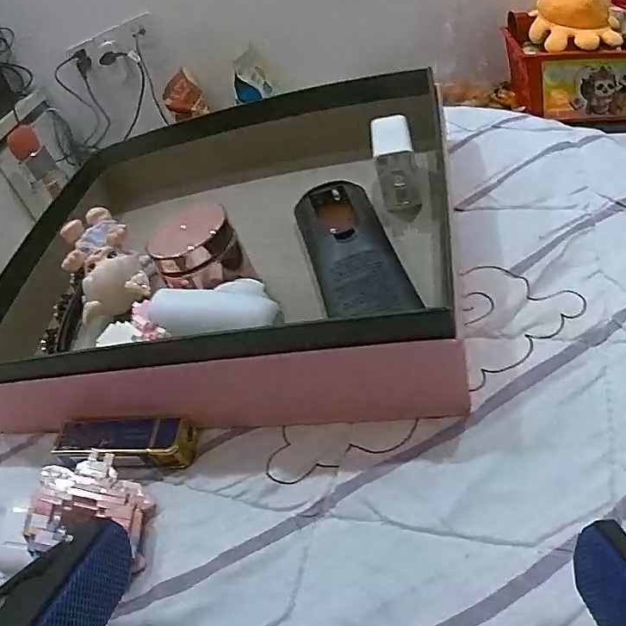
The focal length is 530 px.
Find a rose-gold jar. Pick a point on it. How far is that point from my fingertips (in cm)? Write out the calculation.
Where the fingertips would meet: at (354, 521), depth ≈ 12.9 cm
Rose-gold jar: at (198, 251), depth ≈ 24.4 cm
Ahead = object depth - fingertip depth = 24.4 - 12.9 = 11.5 cm
Right of the fingertips ≈ -7.4 cm
Down from the fingertips ≈ -9.6 cm
Straight-line distance = √(ahead² + right² + down²) = √(11.5² + (-7.4)² + (-9.6)²) = 16.7 cm
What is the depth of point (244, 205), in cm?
35.2
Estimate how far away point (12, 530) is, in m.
0.216
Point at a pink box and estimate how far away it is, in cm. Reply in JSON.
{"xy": [313, 368], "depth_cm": 20.0}
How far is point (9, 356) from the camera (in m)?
0.295
